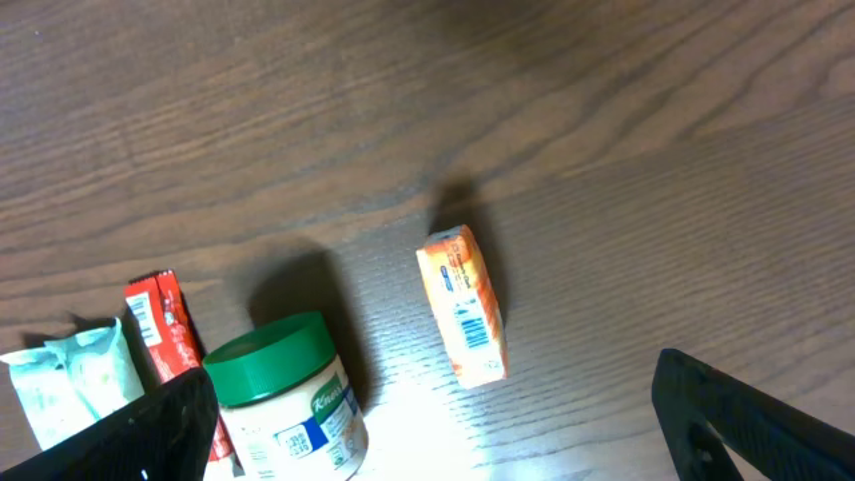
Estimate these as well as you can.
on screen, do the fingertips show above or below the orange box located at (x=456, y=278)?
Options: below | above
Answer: below
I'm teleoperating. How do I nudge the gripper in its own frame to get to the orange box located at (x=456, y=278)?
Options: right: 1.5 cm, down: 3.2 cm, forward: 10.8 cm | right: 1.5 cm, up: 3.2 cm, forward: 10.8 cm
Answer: right: 1.5 cm, down: 3.2 cm, forward: 10.8 cm
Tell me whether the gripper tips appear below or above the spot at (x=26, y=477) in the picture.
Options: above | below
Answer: above
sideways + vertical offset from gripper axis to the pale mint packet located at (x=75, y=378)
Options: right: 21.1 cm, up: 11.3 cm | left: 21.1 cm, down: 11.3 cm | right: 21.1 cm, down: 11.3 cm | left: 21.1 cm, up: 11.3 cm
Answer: left: 21.1 cm, down: 11.3 cm
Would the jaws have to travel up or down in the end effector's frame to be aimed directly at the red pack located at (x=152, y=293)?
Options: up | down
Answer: down
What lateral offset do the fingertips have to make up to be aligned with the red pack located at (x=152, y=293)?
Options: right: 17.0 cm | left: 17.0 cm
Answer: left: 17.0 cm
